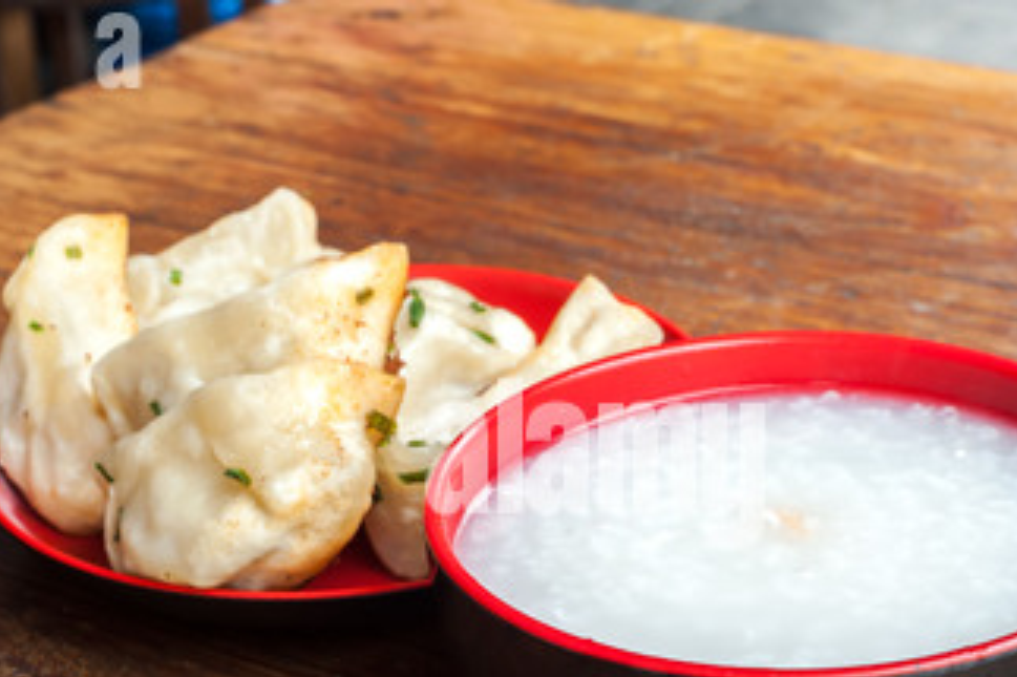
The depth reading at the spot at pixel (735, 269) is 78.3 cm.
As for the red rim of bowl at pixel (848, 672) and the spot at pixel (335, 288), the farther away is the spot at pixel (335, 288).
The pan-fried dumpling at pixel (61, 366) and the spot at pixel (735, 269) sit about 23.6 cm from each other.
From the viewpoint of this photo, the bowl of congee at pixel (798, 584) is 50.0 cm away.
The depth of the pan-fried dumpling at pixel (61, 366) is 61.1 cm.
